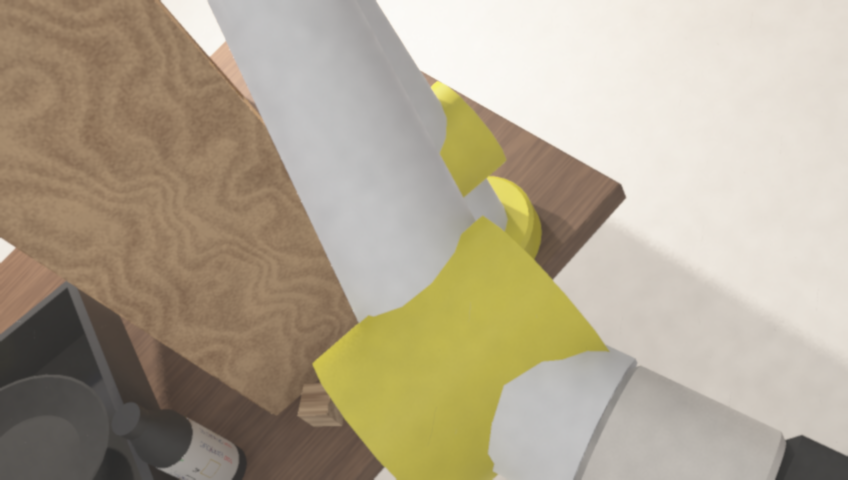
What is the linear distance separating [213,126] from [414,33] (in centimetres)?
150.0

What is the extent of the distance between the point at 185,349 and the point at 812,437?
3.145 feet

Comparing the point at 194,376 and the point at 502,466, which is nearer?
the point at 502,466

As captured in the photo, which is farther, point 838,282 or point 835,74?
point 835,74

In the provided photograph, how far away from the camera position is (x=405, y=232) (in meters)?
0.385

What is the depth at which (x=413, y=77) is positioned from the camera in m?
0.681

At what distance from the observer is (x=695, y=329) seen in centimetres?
142.6

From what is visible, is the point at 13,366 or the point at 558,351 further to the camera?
the point at 13,366

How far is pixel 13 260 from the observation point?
1185 millimetres

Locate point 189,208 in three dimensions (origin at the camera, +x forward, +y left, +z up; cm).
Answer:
(66.9, 18.2, 2.5)

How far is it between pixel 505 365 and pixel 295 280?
1.478 feet

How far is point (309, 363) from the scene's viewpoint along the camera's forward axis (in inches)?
33.91

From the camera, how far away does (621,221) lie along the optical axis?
1.585m

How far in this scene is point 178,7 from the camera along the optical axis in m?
2.544

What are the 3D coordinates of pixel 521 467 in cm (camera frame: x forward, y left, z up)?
(35.9, -4.1, -9.5)

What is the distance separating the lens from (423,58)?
2017 millimetres

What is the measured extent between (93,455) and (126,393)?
7.4cm
